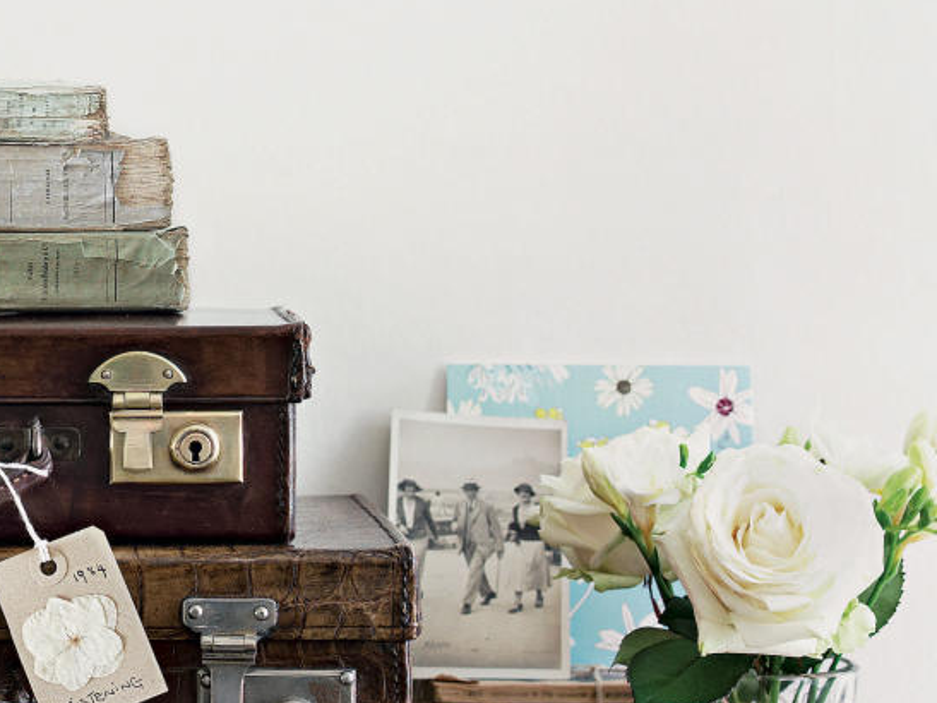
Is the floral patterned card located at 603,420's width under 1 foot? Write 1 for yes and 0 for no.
1

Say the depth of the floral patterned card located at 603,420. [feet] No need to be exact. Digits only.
4

